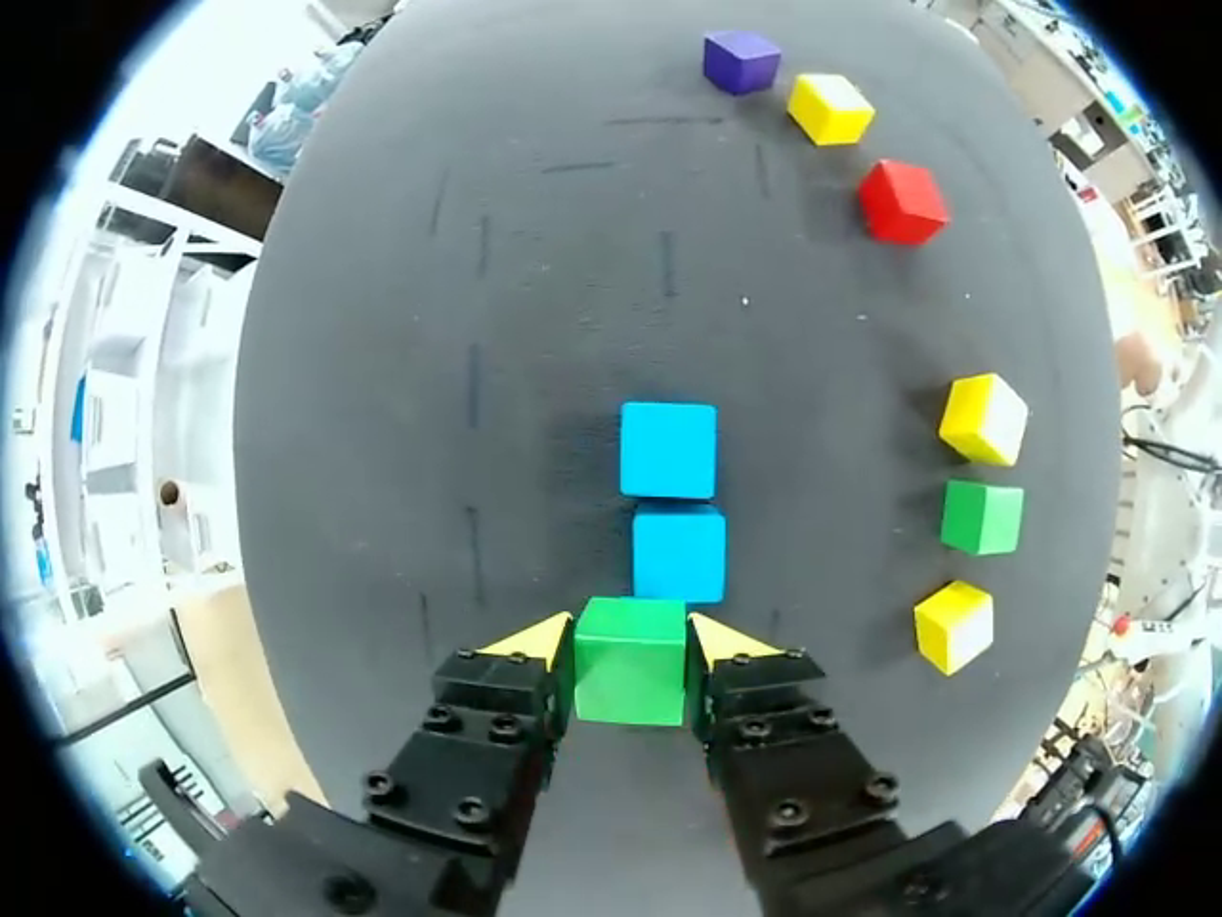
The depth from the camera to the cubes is 5 inches.
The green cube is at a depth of 4 inches.
